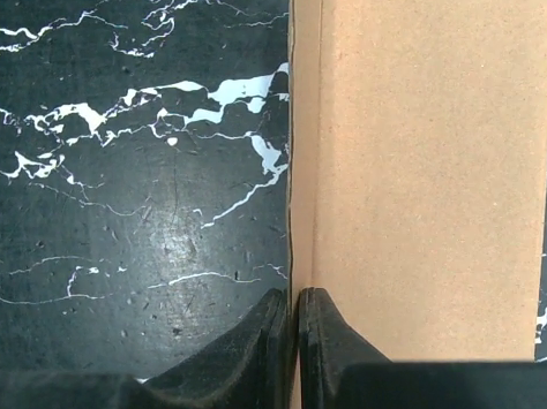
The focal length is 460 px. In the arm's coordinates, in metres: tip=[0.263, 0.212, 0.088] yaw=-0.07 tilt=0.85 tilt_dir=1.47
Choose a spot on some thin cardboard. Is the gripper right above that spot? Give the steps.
Thin cardboard: pixel (421, 76)
Spot straight below the gripper: (292, 276)
Offset right in the picture ≈ 0.047 m
Offset up in the picture ≈ 0.078 m
Picture right, in the arm's axes = (cos(yaw), sin(yaw)) = (cos(-0.07), sin(-0.07)) = (0.998, -0.070)
Picture up, in the arm's axes = (-sin(yaw), cos(yaw)) = (0.070, 0.998)
Move = offset right * picture right + offset up * picture up = 0.047 * (0.998, -0.070) + 0.078 * (0.070, 0.998) = (0.052, 0.075) m
New position = tip + move = (0.263, 0.212) + (0.052, 0.075) = (0.315, 0.287) m
Length of the move = sqrt(0.052^2 + 0.075^2) = 0.091 m
Lined up (within 0.02 m)? 0.091 >= 0.02, so no
